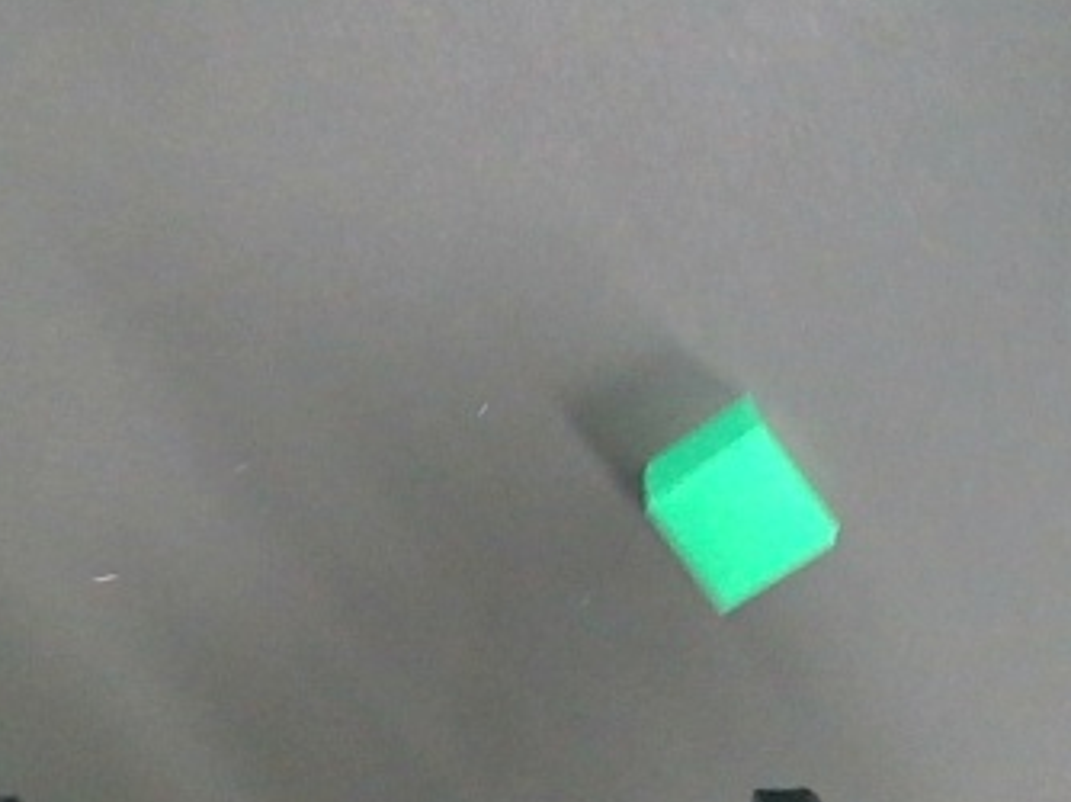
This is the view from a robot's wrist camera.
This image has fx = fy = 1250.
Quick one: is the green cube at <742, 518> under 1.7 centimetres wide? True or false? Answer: false
